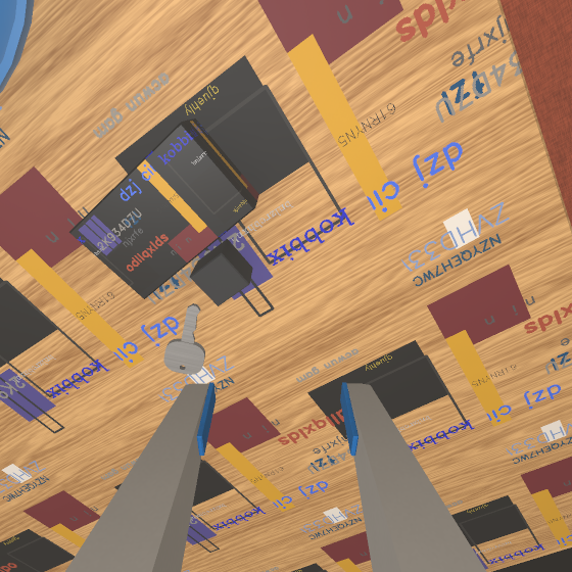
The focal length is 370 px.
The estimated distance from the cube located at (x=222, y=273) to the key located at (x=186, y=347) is 7.3 centimetres.
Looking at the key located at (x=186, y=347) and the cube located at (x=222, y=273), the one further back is the key.
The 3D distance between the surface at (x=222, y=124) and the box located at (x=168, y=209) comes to 5.2 centimetres.
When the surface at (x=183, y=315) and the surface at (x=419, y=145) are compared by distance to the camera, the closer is the surface at (x=419, y=145).
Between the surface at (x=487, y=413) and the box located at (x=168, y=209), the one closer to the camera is the box located at (x=168, y=209).
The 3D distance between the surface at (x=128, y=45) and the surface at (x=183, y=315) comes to 14.4 centimetres.
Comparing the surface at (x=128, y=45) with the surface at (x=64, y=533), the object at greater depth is the surface at (x=64, y=533).
